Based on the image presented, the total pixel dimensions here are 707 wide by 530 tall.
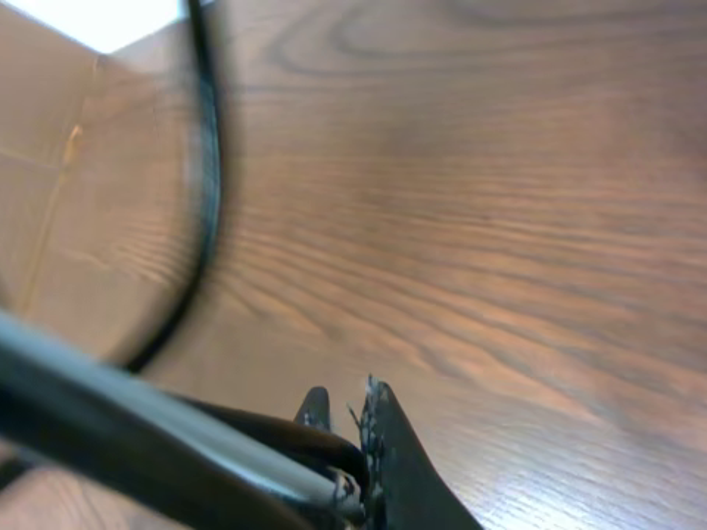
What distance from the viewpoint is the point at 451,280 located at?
288 millimetres

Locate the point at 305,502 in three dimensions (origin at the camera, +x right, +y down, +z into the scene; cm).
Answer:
(-0.7, 3.5, 6.9)

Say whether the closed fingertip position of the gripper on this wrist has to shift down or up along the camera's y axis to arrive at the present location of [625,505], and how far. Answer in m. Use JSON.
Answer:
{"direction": "down", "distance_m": 0.070}

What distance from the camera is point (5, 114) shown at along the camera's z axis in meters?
0.727

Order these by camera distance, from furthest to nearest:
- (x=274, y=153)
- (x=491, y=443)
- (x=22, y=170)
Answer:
(x=22, y=170) → (x=274, y=153) → (x=491, y=443)

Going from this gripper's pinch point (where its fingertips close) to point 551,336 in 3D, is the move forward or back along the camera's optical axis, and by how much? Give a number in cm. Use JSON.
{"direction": "forward", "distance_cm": 15.0}

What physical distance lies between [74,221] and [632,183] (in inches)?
29.15

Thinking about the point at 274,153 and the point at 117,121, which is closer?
the point at 274,153

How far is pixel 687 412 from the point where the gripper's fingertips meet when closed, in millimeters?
182

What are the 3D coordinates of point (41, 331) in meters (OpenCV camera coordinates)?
(-0.469, 0.101, 0.699)

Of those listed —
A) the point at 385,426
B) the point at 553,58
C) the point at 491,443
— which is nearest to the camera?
the point at 385,426

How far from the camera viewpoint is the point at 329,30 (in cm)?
41.7

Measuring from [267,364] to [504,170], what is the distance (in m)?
0.223

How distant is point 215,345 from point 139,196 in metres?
0.273

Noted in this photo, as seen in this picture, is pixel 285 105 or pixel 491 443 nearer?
pixel 491 443

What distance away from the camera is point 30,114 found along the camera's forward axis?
0.751 m

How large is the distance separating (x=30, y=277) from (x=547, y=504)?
0.847m

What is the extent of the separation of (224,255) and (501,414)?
0.939 feet

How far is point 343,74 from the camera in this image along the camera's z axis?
392mm

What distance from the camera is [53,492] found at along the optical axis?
1.840 feet

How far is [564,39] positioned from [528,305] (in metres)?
0.155

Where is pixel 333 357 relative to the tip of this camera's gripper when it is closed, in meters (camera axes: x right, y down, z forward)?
(-0.010, 0.029, 0.237)

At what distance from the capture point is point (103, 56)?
802 millimetres

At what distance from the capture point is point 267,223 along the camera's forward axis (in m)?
0.411

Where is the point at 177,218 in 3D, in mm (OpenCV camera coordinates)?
(-191, -50, 512)

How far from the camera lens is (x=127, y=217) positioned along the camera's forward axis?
23.50 inches

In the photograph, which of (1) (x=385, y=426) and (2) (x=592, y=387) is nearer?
(1) (x=385, y=426)
